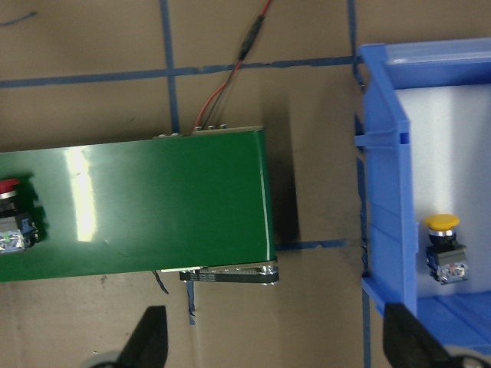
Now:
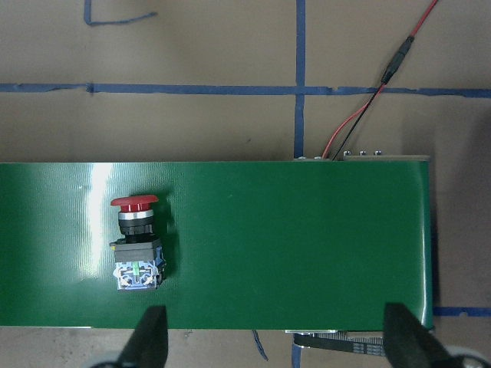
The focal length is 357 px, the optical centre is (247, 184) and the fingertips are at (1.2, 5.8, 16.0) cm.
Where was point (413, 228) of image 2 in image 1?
[255, 185]
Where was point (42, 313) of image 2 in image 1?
out of view
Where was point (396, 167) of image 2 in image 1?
[236, 137]
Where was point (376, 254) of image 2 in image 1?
[226, 208]
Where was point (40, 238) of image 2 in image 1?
out of view
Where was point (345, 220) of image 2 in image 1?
[198, 183]
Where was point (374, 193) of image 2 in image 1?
[220, 160]
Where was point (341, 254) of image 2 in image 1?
[197, 210]
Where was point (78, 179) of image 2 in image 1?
out of view
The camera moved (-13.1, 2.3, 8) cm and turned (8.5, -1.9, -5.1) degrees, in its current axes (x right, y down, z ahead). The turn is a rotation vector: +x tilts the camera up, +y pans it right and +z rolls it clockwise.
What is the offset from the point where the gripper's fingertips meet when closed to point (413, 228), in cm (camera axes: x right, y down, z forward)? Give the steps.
Same point in image 1: (255, 185)
Lens distortion: small
With the camera's turn undone = (255, 185) rotated by (-8.5, 1.9, 5.1) degrees = (265, 240)
Disparity in x = 265 - 413 = -148 px
Pixels from centre = 265 - 247 = 18 px
Depth = (focal length * move right - pixels from centre * move ahead) / disparity = (357 * (-13.1) - 18 * 8) / (-148) = (-4676.7 - 144) / (-148) = -4820.7 / (-148) = 32.6 cm
Right of the camera = (x - centre x) * depth / focal length = (413 - 247) * 32.6 / 357 = 15.2 cm
Down from the camera = (y - centre y) * depth / focal length = (228 - 184) * 32.6 / 357 = 4.0 cm
Offset = (right, down, depth) - fingertips = (15.2, 4.0, 32.6) - (1.2, 5.8, 16.0) = (14.0, -1.8, 16.6) cm
Between the fingers? no
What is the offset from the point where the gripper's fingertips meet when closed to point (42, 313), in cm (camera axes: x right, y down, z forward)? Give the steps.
Same point in image 1: out of view, so can't triangulate
Depth ≈ 32.1 cm
Right of the camera ≈ -18.5 cm
Down from the camera ≈ 11.8 cm
Offset = (right, down, depth) - fingertips = (-18.5, 11.8, 32.1) - (1.2, 5.8, 16.0) = (-19.7, 6.0, 16.1) cm
Between the fingers? no
